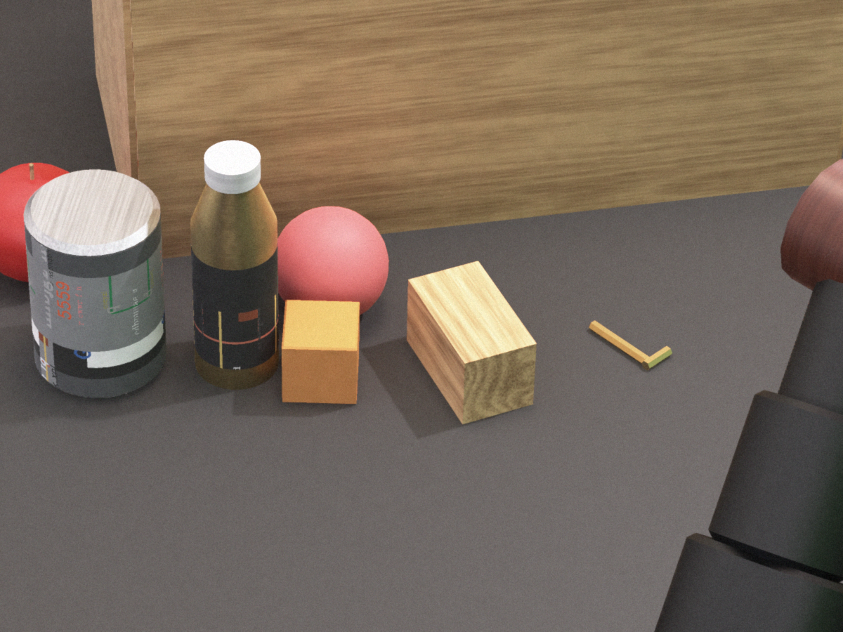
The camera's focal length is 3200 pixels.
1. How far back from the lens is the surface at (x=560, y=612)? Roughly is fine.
1.7 m
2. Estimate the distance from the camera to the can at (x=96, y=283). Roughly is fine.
1.7 m
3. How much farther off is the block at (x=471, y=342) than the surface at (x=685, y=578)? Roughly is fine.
0.4 m
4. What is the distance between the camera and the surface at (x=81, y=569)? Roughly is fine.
1.7 m
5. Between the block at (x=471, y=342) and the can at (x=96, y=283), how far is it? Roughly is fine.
0.2 m
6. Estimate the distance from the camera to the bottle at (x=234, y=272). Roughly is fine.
1.7 m
